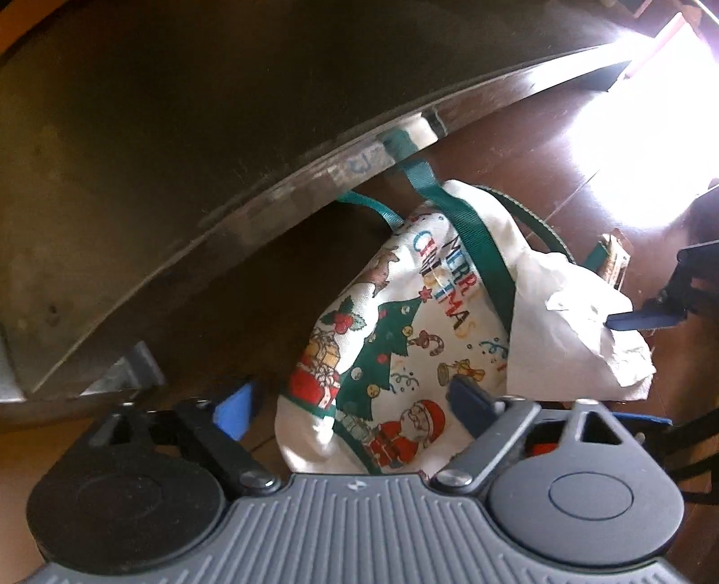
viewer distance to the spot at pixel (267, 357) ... 186 mm.
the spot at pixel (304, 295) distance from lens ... 193 mm.
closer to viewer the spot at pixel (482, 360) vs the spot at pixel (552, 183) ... The spot at pixel (482, 360).
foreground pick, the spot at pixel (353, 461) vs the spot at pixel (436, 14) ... The spot at pixel (436, 14).
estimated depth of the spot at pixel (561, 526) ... 42 mm.
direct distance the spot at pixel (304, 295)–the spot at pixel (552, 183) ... 207 mm.
